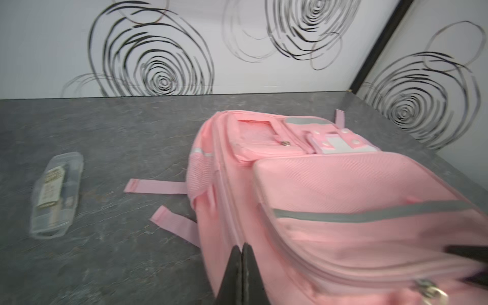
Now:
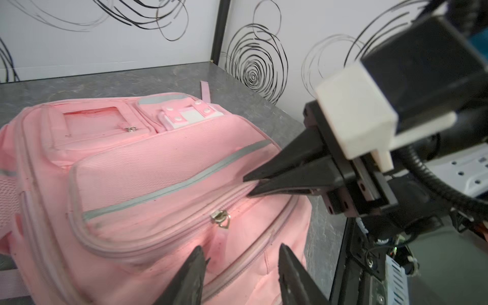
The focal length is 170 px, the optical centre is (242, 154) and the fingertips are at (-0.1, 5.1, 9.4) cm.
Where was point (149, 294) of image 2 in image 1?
out of view
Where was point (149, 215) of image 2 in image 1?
[327, 238]
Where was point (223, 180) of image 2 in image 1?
[401, 233]
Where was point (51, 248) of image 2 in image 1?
[237, 224]
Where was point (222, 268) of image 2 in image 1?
out of view
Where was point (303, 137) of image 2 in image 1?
out of view
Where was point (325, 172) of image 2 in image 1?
out of view
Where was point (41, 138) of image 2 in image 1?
[227, 135]
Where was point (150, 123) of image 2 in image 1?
[299, 141]
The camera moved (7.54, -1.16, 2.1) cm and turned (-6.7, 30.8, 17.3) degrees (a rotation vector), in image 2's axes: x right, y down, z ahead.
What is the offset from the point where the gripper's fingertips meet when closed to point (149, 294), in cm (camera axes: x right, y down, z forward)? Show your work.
In image 1: out of view, so can't triangulate
Estimated depth ≈ 11.6 cm
Right of the camera ≈ -6.3 cm
Down from the camera ≈ 8.9 cm
Offset = (right, down, depth) - fingertips = (-6.3, 8.9, 11.6) - (-0.1, 5.1, 9.4) = (-6.2, 3.8, 2.2) cm
Is that point where the fingertips would close? no
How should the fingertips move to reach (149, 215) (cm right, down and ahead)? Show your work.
In image 1: (327, 238)
Lens distortion: small
Without the rotation = (327, 238) rotated by (6.7, -30.8, -17.3) degrees = (244, 194)
Shift in x = 244 - 149 = 95 px
Pixels from centre = 244 - 242 = 2 px
Depth = (focal length · move right - pixels from centre · move ahead) / shift = (170 · 7.54 - 2 · 2.1) / 95 = (1281.8 - 4.2) / 95 = 1277.6 / 95 = 13.4 cm
Right of the camera ≈ -7.3 cm
Down from the camera ≈ 4.5 cm
Offset = (right, down, depth) - fingertips = (-7.3, 4.5, 13.4) - (-0.1, 5.1, 9.4) = (-7.2, -0.6, 4.0) cm
Is that point where the fingertips would close? no
